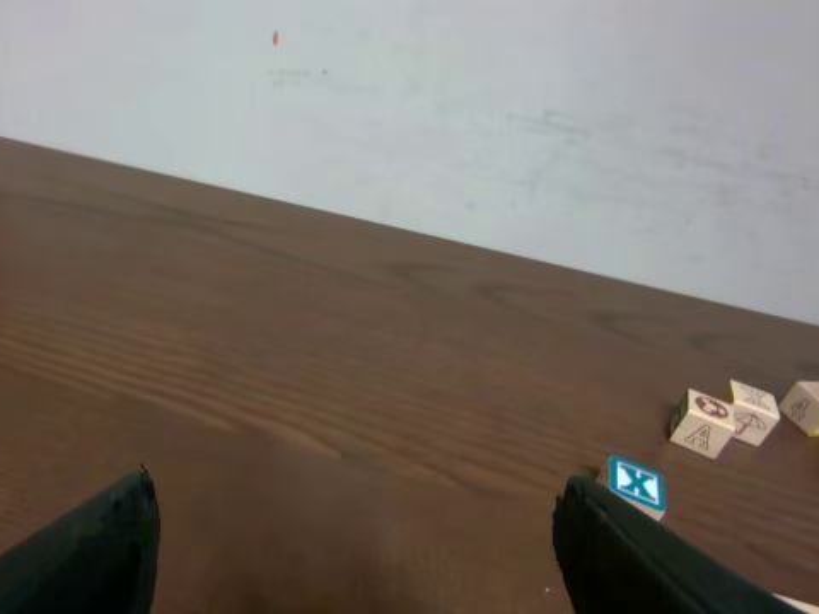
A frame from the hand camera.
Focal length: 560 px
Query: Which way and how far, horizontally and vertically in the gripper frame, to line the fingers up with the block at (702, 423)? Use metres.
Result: The alignment correction needed for the block at (702, 423) in the gripper frame is 0.230 metres right and 0.159 metres down.
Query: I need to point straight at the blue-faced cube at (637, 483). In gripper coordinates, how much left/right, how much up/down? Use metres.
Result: Move the gripper 0.152 metres right and 0.147 metres down.
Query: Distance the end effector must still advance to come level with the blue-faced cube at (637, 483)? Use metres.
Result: 0.158 metres more.
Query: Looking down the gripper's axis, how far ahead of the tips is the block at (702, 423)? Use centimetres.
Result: That'd be 22.7 centimetres.
